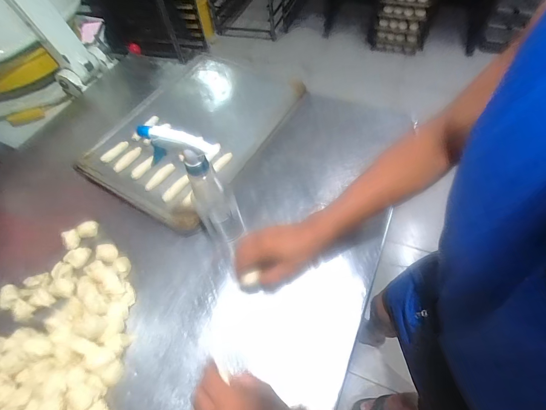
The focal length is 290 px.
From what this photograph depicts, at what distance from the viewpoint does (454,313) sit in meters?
0.320

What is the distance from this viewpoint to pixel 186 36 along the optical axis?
190.4 centimetres

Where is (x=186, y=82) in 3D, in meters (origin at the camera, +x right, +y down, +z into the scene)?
(-0.222, -0.313, 0.735)

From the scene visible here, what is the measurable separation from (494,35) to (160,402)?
2511 mm

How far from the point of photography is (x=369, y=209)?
0.407 m

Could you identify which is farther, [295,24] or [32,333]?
[295,24]

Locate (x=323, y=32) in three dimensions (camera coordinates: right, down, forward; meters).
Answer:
(0.393, -1.335, 2.230)

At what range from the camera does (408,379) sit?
3.313 ft

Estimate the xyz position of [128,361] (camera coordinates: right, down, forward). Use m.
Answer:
(-0.216, 0.233, 0.430)

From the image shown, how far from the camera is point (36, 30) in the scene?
0.681 meters

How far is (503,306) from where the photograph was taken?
231 mm

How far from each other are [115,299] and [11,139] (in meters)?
0.730

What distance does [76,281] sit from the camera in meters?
0.483

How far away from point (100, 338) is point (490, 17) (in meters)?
2.461

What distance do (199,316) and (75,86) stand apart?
2.317 ft

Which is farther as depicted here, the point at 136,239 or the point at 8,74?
the point at 8,74

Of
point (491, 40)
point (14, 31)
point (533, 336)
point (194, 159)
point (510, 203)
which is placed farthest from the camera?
point (491, 40)

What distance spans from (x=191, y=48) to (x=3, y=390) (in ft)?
6.990

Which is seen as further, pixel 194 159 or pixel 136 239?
pixel 136 239

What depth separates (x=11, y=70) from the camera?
2.468 feet

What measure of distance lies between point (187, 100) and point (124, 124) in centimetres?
15.8

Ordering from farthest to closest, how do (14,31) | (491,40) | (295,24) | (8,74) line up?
(295,24), (491,40), (8,74), (14,31)

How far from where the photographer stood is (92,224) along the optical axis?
53.5cm
